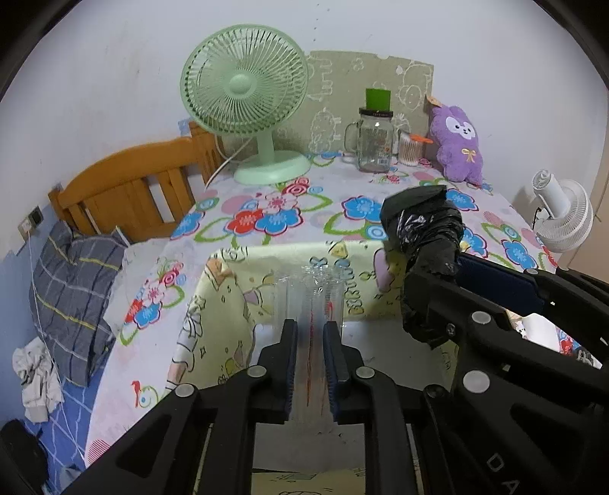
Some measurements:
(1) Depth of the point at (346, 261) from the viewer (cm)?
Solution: 15.9 cm
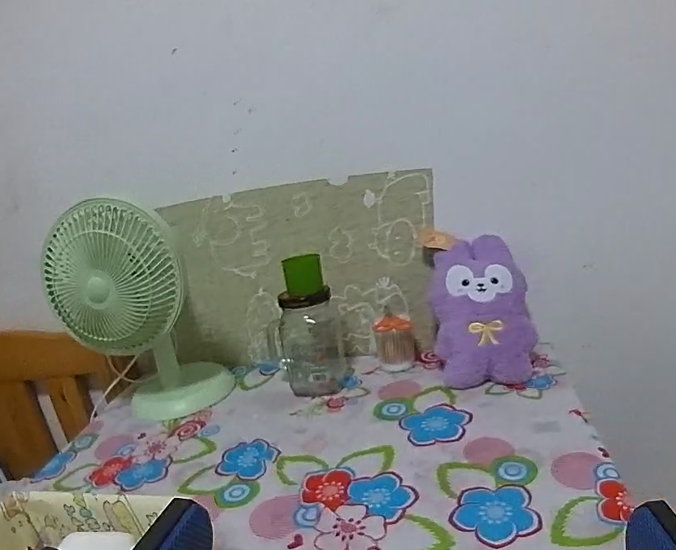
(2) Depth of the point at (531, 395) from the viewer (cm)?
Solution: 57.5 cm
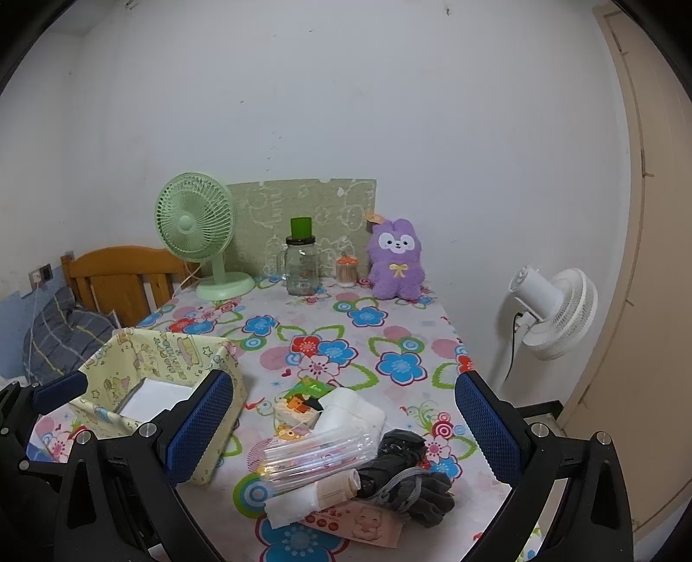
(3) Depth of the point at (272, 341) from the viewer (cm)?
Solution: 46.7 cm
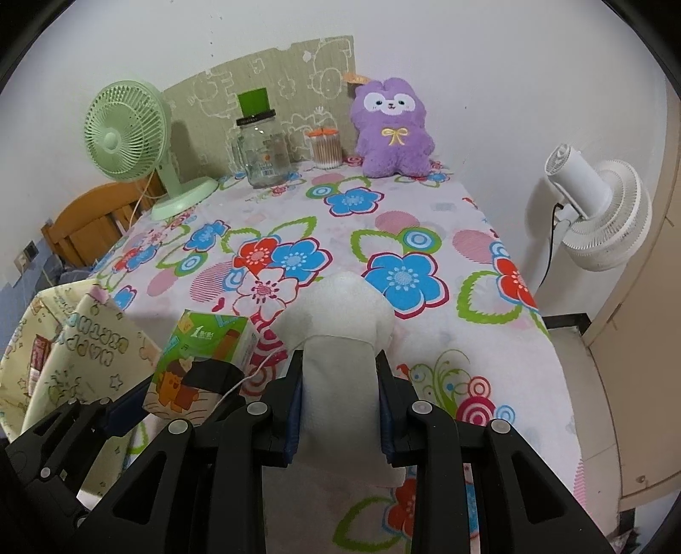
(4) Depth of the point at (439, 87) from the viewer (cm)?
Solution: 38.8 cm
